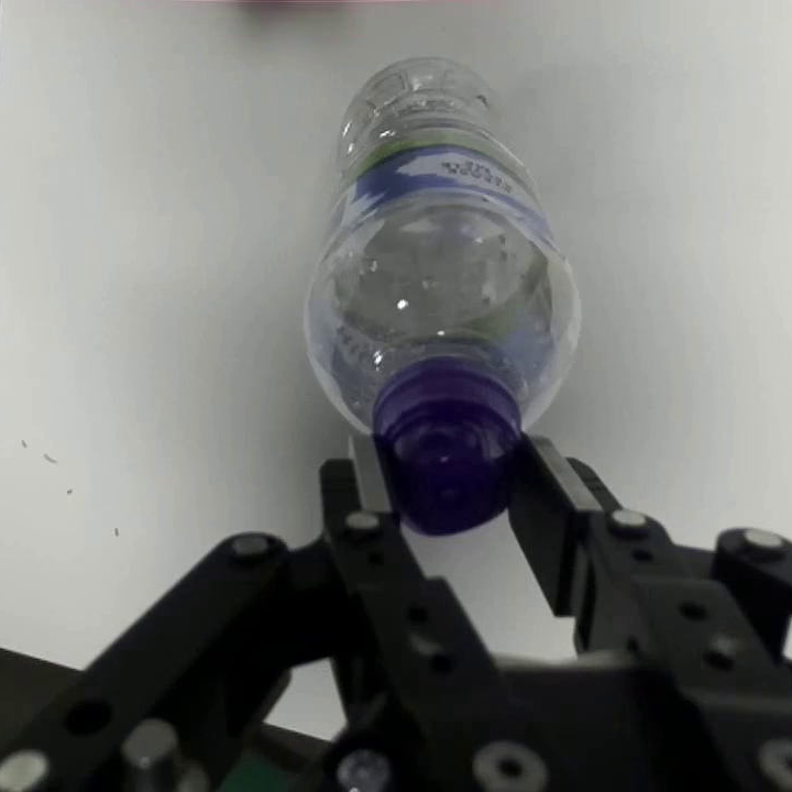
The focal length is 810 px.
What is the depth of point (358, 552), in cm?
12.3
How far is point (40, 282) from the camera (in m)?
0.47
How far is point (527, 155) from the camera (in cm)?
40.1
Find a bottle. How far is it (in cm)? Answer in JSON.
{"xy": [443, 276], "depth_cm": 19.1}
